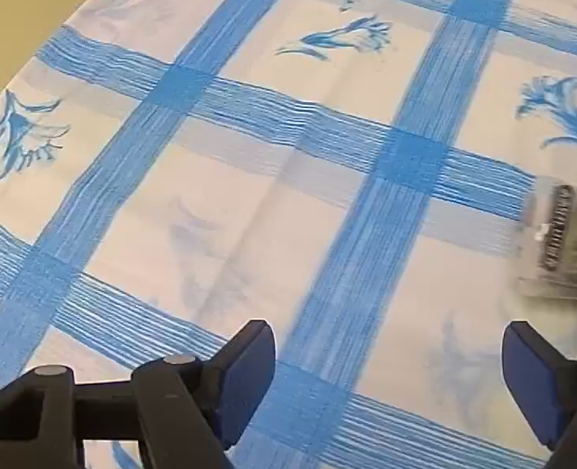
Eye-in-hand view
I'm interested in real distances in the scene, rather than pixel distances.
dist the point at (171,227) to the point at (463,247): 11.6 cm
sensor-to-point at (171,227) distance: 23.9 cm
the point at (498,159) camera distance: 23.8 cm
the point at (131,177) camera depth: 25.4 cm
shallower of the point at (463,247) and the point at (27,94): The point at (463,247)
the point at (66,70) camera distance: 29.3 cm
